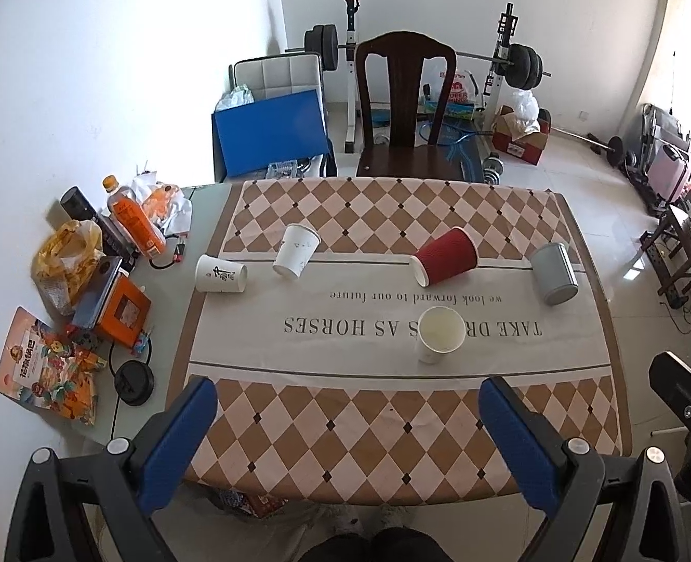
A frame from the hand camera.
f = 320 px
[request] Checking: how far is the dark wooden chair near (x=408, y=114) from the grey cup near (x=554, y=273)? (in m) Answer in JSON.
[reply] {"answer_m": 1.012}
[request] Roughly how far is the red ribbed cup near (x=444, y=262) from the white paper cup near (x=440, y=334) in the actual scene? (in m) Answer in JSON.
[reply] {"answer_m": 0.139}
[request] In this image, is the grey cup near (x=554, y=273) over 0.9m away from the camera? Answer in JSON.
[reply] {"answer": false}
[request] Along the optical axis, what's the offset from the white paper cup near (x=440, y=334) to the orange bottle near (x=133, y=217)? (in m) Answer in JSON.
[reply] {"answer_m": 0.079}
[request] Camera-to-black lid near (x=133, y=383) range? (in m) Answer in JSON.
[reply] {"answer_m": 0.474}
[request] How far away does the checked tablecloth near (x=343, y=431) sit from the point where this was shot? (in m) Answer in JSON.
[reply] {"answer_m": 0.453}
